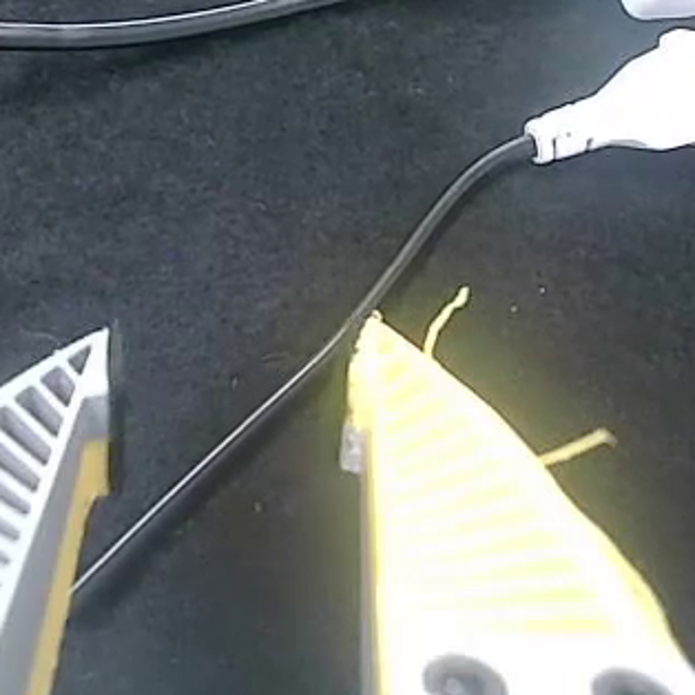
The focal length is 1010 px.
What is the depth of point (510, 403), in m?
0.178
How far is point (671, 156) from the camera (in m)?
0.205
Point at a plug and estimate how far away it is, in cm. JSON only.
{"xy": [665, 102], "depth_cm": 19.5}
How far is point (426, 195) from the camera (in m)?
0.192
